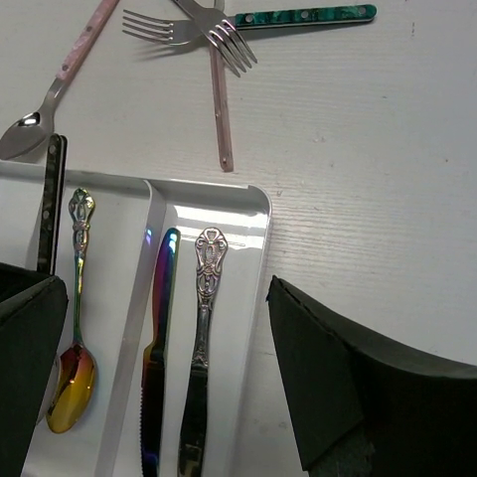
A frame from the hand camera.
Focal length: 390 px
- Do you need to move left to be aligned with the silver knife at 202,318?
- no
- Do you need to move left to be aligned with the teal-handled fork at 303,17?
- no
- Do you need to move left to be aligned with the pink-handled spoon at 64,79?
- yes
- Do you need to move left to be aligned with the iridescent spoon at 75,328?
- yes
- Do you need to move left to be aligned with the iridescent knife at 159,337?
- yes
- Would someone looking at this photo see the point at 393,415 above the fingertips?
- No.
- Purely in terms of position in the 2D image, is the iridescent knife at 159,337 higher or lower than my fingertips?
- The iridescent knife at 159,337 is lower in the 2D image.
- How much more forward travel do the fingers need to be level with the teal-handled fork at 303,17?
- 0.27 m along the approach axis.
